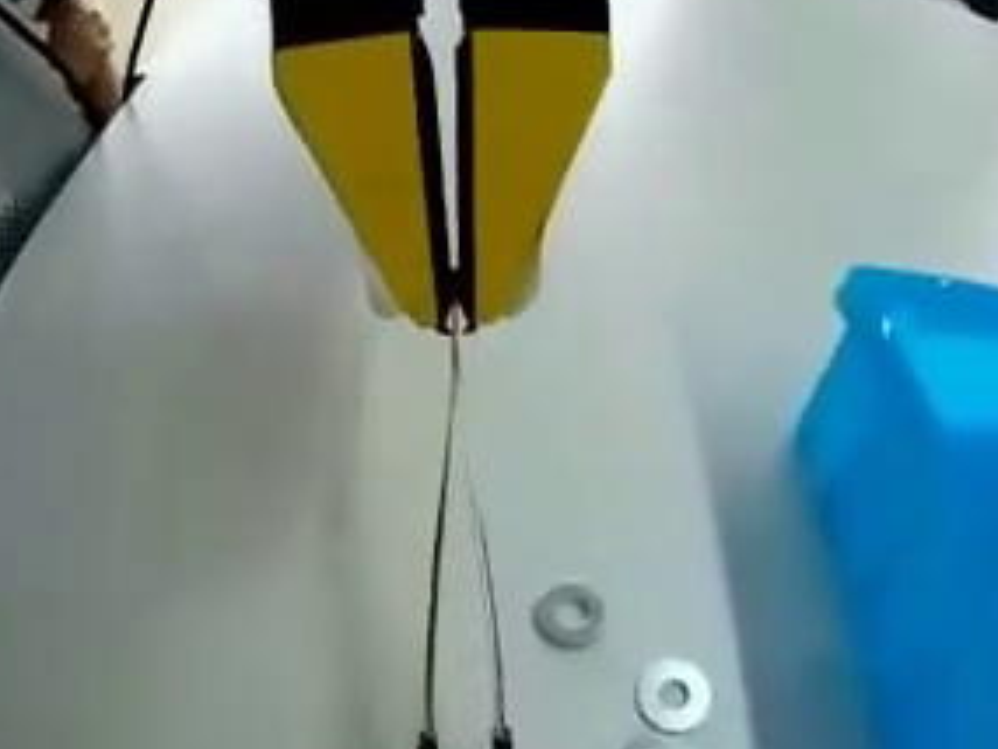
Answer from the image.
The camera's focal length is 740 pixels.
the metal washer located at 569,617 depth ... 15 cm.
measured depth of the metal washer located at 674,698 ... 14 cm.
